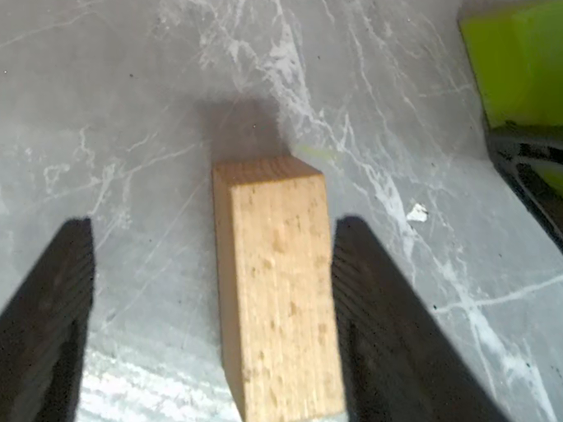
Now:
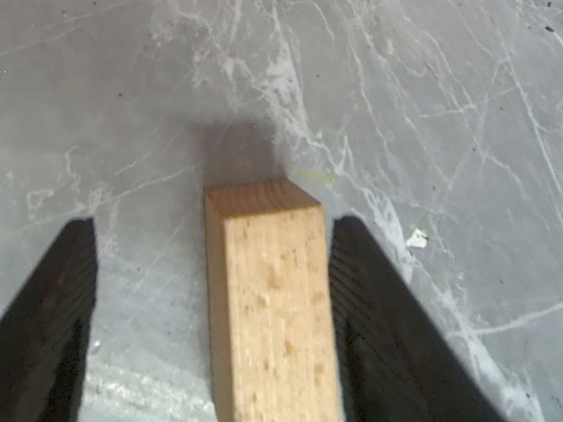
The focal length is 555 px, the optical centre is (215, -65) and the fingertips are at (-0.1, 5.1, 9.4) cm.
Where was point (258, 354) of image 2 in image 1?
[265, 313]
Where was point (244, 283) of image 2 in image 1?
[250, 246]
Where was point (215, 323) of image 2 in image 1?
[223, 290]
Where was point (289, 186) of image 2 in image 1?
[293, 160]
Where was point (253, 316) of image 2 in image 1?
[259, 277]
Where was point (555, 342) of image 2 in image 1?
[553, 313]
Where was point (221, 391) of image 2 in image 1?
[229, 354]
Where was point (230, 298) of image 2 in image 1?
[237, 261]
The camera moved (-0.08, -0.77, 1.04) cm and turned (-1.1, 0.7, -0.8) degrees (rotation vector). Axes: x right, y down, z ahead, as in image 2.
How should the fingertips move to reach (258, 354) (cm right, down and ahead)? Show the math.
Match in image 1: (265, 313)
Lens distortion: small
Corrected for the turn = (265, 313) rotated by (1.1, -0.7, 0.8) degrees = (252, 298)
Disparity in y = 298 − 354 = -56 px
Pixels from centre = 298 − (-65) = 363 px
Depth = (focal length × move down − pixels from centre × move ahead) / disparity = (555 × (-0.77) − 363 × 1.04) / (-56) = (-427.35 − 377.52) / (-56) = -804.87 / (-56) = 14.4 cm
Right of the camera ≈ 1.2 cm
Down from the camera ≈ 10.2 cm
Offset = (right, down, depth) − fingertips = (1.2, 10.2, 14.4) − (-0.1, 5.1, 9.4) = (1.3, 5.1, 5.0) cm
Is that point where the fingertips would close? no
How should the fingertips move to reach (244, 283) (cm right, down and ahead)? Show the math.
Match in image 1: (250, 246)
Lens distortion: small
Corrected for the turn = (250, 246) rotated by (1.1, -0.7, 0.8) degrees = (239, 232)
Disparity in y = 232 − 283 = -51 px
Pixels from centre = 232 − (-65) = 297 px
Depth = (focal length × move down − pixels from centre × move ahead) / disparity = (555 × (-0.77) − 297 × 1.04) / (-51) = (-427.35 − 308.88) / (-51) = -736.23 / (-51) = 14.4 cm
Right of the camera ≈ 0.8 cm
Down from the camera ≈ 8.5 cm
Offset = (right, down, depth) − fingertips = (0.8, 8.5, 14.4) − (-0.1, 5.1, 9.4) = (0.9, 3.4, 5.0) cm
Is that point where the fingertips would close? no
